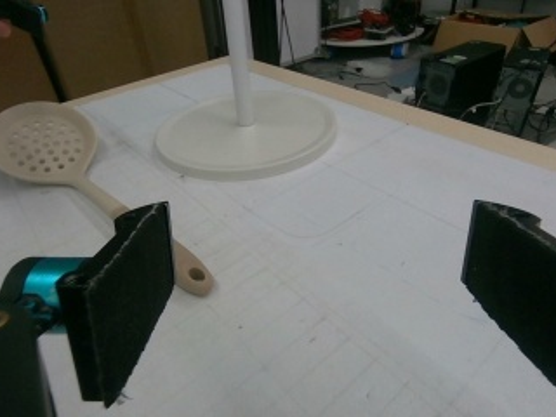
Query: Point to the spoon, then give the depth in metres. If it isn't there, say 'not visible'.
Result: (42,143), 0.40 metres
